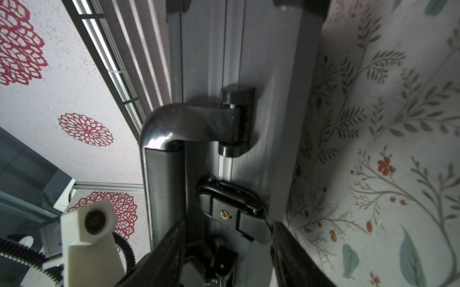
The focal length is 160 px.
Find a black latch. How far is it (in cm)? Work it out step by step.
Position in the image: (230, 203)
Endpoints: (226, 226), (247, 189)
Span in the image = √((247 - 226)² + (226 - 189)²) = 43 px
Real span ≈ 2.9 cm
Distance from the camera = focal length · real span / span in the image = 160 · 2.9 / 43 = 10.8 cm
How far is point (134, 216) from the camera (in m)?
0.85
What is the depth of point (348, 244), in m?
0.16
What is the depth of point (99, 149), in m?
0.68
